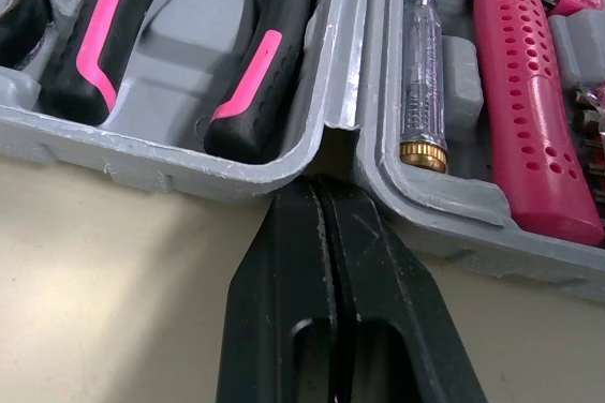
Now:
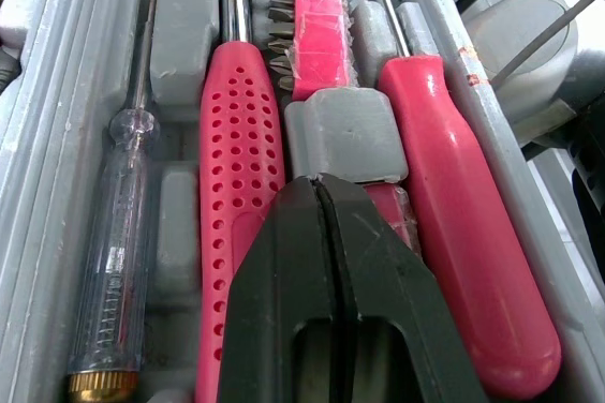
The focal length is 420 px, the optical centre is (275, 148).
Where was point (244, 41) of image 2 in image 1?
out of view
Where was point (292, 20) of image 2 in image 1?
out of view
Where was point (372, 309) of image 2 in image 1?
on the gripper
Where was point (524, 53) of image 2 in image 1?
out of view
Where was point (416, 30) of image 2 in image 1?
out of view
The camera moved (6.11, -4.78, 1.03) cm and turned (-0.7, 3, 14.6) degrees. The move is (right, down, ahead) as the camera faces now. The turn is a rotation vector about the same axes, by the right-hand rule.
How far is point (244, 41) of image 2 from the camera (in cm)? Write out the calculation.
In image 1: out of view, so can't triangulate
Depth ≈ 12.8 cm
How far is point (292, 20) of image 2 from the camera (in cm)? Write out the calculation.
In image 1: out of view, so can't triangulate
Depth ≈ 13.6 cm
